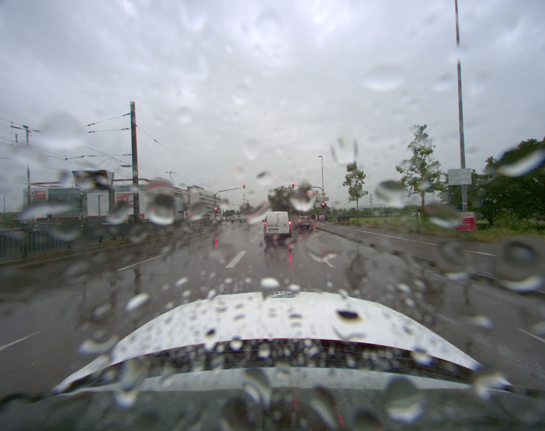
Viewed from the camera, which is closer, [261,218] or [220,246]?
[220,246]

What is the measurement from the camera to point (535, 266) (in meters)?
4.97

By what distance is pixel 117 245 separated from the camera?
34.0ft

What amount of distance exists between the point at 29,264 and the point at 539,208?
49.6m

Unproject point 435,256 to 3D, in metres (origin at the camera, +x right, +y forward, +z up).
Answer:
(5.07, 6.47, -1.33)

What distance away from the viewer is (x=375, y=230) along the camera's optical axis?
50.4 feet

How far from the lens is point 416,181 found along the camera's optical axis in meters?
15.2

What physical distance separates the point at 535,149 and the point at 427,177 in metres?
28.9

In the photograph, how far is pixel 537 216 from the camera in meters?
34.0

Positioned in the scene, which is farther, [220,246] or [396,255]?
[220,246]

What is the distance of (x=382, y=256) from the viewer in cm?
714

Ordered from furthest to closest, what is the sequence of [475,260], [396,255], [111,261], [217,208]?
[217,208] > [111,261] > [396,255] > [475,260]

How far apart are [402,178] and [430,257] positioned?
9.08 m

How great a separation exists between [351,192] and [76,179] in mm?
24959

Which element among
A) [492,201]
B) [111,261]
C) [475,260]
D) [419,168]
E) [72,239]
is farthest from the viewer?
[492,201]

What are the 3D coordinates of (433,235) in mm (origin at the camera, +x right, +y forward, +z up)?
(8558, 11116, -1125)

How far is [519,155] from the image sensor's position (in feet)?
93.1

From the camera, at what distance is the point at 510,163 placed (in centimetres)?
2948

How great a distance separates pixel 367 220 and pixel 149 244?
1916cm

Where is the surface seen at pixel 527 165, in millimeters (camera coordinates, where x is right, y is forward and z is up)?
(37443, 30342, 7144)

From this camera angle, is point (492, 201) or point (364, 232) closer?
point (364, 232)

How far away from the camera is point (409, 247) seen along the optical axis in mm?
8317

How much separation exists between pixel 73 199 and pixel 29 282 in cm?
3860
